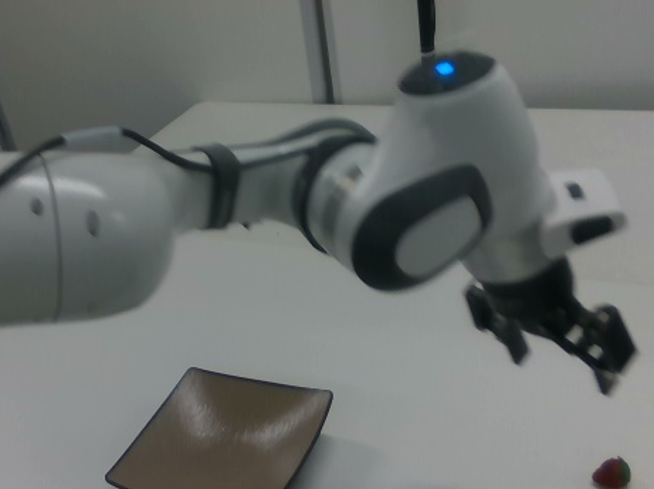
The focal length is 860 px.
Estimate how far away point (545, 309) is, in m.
0.72
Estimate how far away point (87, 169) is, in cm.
52.4
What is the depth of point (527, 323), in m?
0.77
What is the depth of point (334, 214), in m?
0.63
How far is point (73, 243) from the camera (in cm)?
50.3
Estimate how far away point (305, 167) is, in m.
0.68
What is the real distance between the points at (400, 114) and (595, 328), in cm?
25.3
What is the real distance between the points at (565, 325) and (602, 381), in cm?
7.4
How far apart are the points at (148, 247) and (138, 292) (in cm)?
3.1
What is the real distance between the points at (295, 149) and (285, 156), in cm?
1.0
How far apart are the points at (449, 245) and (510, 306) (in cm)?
13.7
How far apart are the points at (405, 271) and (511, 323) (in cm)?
20.7
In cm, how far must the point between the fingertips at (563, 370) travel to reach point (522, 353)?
4.4
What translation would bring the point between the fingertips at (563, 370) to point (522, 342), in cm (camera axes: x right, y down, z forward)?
-3.1, -2.5, 2.5
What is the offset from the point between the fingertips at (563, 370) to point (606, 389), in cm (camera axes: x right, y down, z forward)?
2.3, 1.2, -4.3
